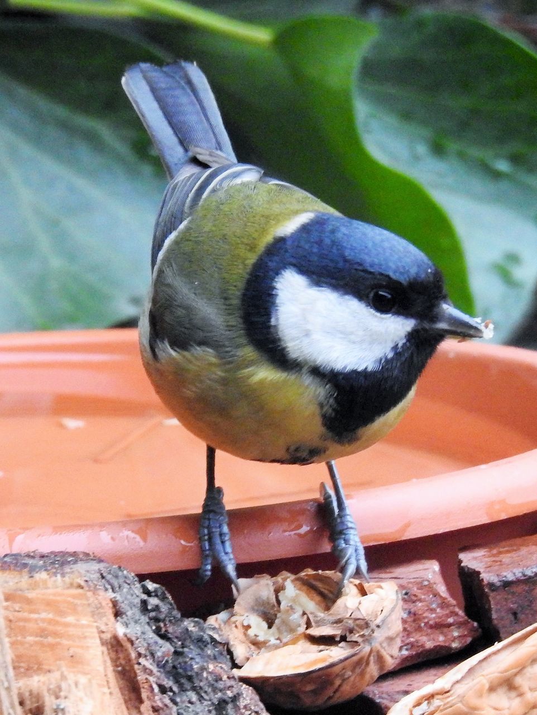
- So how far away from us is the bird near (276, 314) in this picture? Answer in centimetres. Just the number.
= 30.8
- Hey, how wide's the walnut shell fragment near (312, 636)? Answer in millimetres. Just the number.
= 34
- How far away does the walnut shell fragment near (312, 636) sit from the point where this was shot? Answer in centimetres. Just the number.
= 26.5
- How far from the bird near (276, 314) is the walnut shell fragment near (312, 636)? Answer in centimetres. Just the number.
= 7.7
